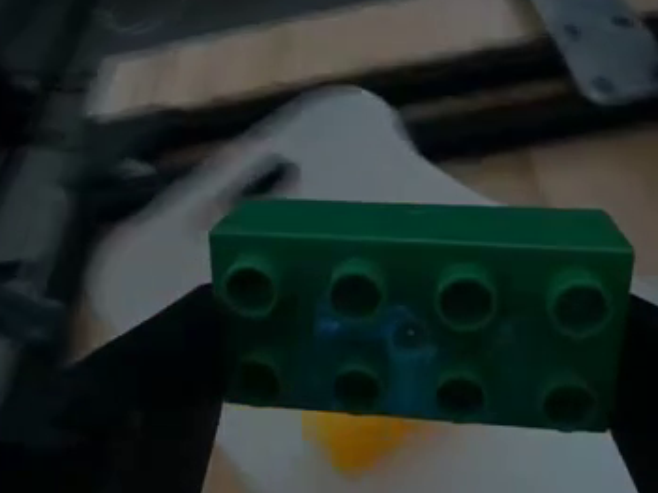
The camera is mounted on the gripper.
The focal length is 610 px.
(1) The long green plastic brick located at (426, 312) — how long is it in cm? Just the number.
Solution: 5.6
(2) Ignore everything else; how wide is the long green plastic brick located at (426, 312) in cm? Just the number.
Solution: 3.2
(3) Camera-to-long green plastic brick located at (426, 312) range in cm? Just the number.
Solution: 8.7
